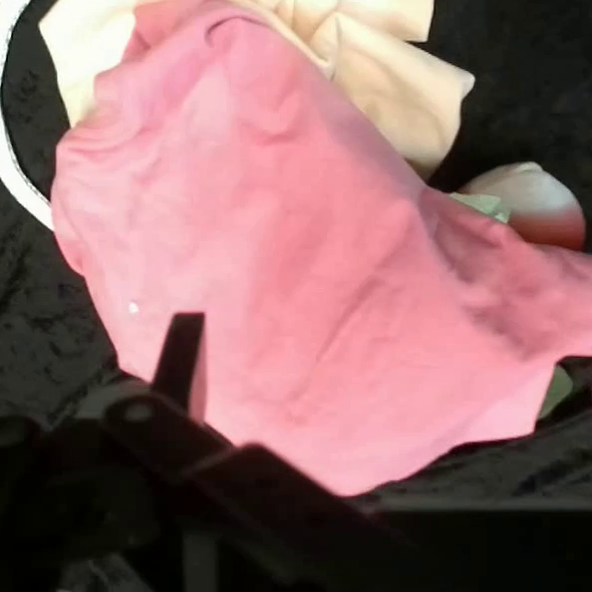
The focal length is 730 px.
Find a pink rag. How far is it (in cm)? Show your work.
Location: (247, 211)
Endpoints: (81, 122), (535, 414)
Size in pixels = √((535 − 81)² + (414 − 122)²) = 540 px
Real size ≈ 26.4 cm
Depth = focal length × real size / size in pixels = 730 × 26.4 / 540 = 35.7 cm
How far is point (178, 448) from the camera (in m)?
0.10
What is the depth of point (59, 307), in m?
0.53
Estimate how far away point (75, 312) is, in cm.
52.8
